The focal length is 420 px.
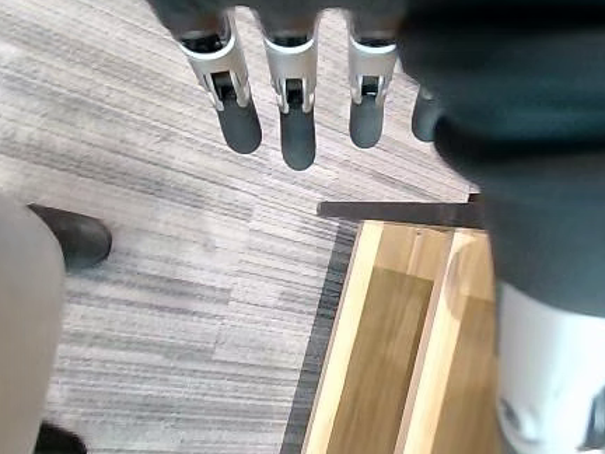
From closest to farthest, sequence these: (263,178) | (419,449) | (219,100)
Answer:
(219,100)
(419,449)
(263,178)

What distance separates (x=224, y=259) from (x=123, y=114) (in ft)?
0.750

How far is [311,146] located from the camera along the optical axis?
0.581 feet

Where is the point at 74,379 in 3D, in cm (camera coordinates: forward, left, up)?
(53.6, 28.0, -18.7)

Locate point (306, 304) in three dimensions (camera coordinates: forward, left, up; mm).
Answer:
(659, -5, -121)

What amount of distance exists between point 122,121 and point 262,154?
18.6cm

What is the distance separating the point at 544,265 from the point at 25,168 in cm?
56.8

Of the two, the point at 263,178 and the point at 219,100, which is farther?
the point at 263,178

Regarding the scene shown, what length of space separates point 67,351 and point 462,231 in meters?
0.482

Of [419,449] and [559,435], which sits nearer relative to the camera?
[559,435]

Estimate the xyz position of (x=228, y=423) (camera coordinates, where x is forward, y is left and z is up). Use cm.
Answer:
(62.2, 10.6, -28.4)

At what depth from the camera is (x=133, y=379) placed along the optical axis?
564mm

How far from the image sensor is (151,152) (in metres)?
0.551

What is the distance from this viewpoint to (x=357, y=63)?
0.467ft

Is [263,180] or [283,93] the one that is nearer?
[283,93]

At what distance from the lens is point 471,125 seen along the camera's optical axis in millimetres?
60

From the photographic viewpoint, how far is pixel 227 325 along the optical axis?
0.610 m

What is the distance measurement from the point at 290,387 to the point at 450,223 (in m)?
0.397

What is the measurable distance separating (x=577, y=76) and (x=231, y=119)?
13.0cm

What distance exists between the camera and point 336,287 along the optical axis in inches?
26.78

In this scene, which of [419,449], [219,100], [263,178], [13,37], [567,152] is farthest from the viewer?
[263,178]

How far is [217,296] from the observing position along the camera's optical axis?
23.65 inches

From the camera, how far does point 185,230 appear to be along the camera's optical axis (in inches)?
22.65
